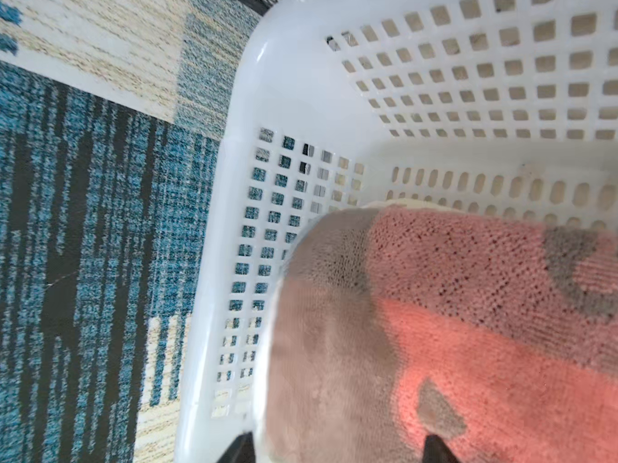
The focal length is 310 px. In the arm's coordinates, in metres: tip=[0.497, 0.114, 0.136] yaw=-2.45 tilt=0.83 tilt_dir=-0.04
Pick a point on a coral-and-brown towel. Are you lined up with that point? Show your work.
Coral-and-brown towel: at (534, 360)
Where the gripper would land, going straight down: (407, 375)
Offset right in the image ≈ 0.048 m
Offset up in the image ≈ 0.015 m
Image right, in the arm's axes = (cos(yaw), sin(yaw)) = (cos(-2.45), sin(-2.45)) = (-0.770, -0.638)
Image up, in the arm's axes = (-sin(yaw), cos(yaw)) = (0.638, -0.770)
Move = offset right × image right + offset up × image up = 0.048 × (-0.770, -0.638) + 0.015 × (0.638, -0.770) = (-0.027, -0.042) m
Goal = tip + move = (0.497, 0.114) + (-0.027, -0.042) = (0.470, 0.072) m
Length of the move = √((-0.027)² + (-0.042)²) = 0.050 m
Lined up (within 0.02 m)? 0.050 ≥ 0.02, so no
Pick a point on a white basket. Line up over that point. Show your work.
White basket: at (296, 100)
Where the gripper would land, going straight down: (407, 375)
Offset right in the image ≈ -0.060 m
Offset up in the image ≈ 0.129 m
Image right, in the arm's axes = (cos(yaw), sin(yaw)) = (cos(-2.45), sin(-2.45)) = (-0.770, -0.638)
Image up, in the arm's axes = (-sin(yaw), cos(yaw)) = (0.638, -0.770)
Move = offset right × image right + offset up × image up = -0.060 × (-0.770, -0.638) + 0.129 × (0.638, -0.770) = (0.129, -0.061) m
Goal = tip + move = (0.497, 0.114) + (0.129, -0.061) = (0.626, 0.053) m
Length of the move = √(0.129² + (-0.061)²) = 0.143 m
Lined up before the move (within 0.02 m)? 0.143 ≥ 0.02, so no
